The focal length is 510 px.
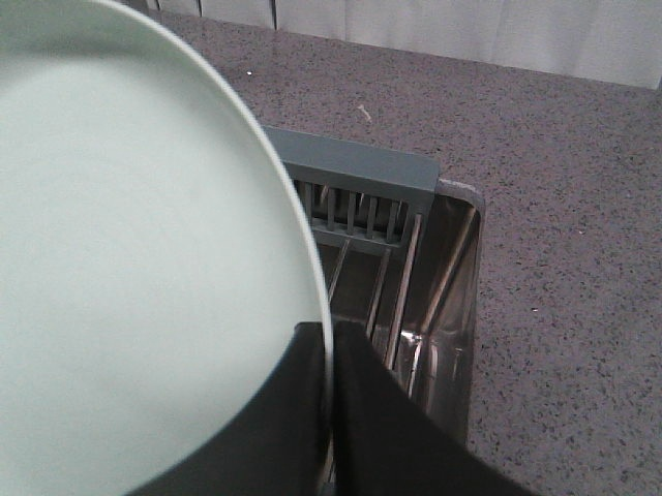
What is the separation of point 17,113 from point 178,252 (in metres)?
0.07

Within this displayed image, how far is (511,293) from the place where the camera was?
31.4 centimetres

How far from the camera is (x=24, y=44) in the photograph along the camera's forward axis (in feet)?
0.50

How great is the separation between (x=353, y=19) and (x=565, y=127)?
222mm

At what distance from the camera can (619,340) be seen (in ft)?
0.96

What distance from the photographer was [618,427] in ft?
0.85

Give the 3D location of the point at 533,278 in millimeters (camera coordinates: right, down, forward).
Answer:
(126, 30, 322)

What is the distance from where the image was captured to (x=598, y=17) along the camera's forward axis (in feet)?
1.45

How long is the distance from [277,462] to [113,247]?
4.22 inches

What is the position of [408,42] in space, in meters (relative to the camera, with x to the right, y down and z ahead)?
(0.076, -0.183, 0.502)

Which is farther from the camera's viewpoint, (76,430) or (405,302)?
(405,302)

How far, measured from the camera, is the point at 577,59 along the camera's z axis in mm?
470

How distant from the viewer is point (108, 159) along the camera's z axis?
0.497 feet

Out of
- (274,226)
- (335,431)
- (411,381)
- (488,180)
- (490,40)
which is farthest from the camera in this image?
(490,40)

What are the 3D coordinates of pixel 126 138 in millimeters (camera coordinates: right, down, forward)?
(-59, -27, 150)

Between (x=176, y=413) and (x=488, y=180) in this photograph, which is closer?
(x=176, y=413)

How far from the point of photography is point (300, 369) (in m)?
0.09

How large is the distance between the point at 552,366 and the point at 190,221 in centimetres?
22.3

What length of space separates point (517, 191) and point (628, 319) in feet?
0.38

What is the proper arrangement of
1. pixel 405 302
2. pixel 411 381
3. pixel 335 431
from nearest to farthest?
1. pixel 335 431
2. pixel 411 381
3. pixel 405 302

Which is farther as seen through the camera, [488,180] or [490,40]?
[490,40]

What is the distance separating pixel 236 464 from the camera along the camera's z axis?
0.210ft

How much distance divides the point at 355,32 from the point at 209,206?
41.7 centimetres
